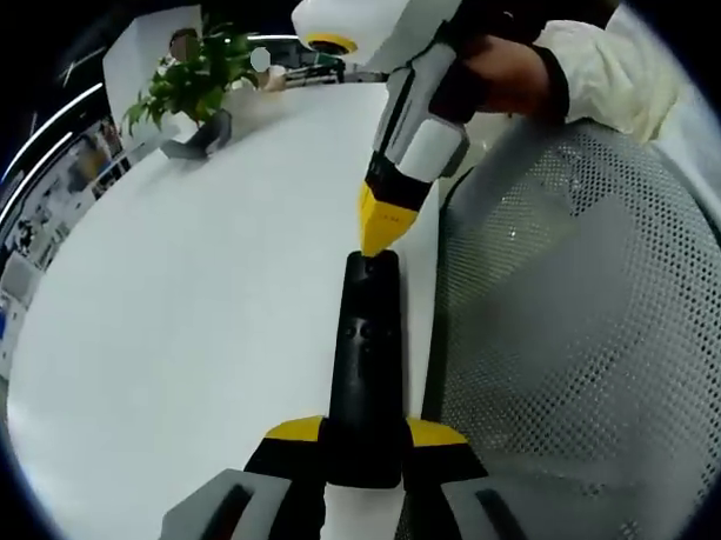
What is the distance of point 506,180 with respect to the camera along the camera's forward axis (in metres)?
0.154

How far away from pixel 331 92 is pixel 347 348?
1.061m

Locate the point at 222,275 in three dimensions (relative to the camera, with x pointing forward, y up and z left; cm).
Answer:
(18.7, -0.3, 11.6)

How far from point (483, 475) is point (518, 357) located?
76 mm

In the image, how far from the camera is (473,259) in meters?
0.167

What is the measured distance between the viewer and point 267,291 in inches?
6.86

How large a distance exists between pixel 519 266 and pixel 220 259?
23.4cm

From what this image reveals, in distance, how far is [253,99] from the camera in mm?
465

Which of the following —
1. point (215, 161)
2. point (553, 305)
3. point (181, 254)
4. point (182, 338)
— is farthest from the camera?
point (215, 161)

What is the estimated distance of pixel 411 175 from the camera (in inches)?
4.14

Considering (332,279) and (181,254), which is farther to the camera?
(181,254)

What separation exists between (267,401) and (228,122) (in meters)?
0.553

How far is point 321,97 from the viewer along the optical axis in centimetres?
75.3

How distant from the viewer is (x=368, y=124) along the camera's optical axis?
1.451 feet

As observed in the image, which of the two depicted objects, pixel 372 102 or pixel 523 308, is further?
pixel 372 102

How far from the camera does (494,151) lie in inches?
6.72

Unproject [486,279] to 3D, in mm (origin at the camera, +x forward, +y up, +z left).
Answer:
(149, -5, -83)

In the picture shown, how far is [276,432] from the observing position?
0.077 metres

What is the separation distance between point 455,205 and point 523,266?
10.3 centimetres

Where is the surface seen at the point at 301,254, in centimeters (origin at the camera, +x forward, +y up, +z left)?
(19.7, 1.3, 4.7)

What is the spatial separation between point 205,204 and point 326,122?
1.055ft

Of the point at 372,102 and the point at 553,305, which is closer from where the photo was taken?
the point at 553,305

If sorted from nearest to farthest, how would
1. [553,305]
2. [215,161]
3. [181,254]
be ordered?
[553,305] → [181,254] → [215,161]
